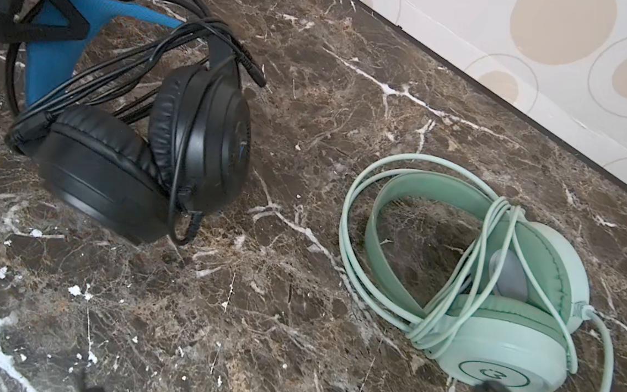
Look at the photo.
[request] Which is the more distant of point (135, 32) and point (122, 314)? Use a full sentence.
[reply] Comparing how far point (135, 32) and point (122, 314) are from the camera, the farther is point (135, 32).
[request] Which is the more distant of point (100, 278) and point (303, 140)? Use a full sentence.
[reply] Comparing how far point (100, 278) and point (303, 140) are from the camera, the farther is point (303, 140).
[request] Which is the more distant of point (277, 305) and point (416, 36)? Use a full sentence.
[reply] Comparing how far point (277, 305) and point (416, 36) are from the camera, the farther is point (416, 36).
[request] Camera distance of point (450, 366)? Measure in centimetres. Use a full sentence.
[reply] Measured from the camera, point (450, 366) is 32.4 cm away.
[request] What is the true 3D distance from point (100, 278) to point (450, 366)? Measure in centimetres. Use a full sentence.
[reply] The segment joining point (100, 278) and point (450, 366) has a length of 31.2 cm.
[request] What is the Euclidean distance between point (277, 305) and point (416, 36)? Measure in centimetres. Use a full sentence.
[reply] Taking depth into account, point (277, 305) and point (416, 36) are 42.4 cm apart.
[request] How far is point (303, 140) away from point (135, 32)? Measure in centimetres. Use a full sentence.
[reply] The Euclidean distance from point (303, 140) to point (135, 32) measures 23.8 cm.
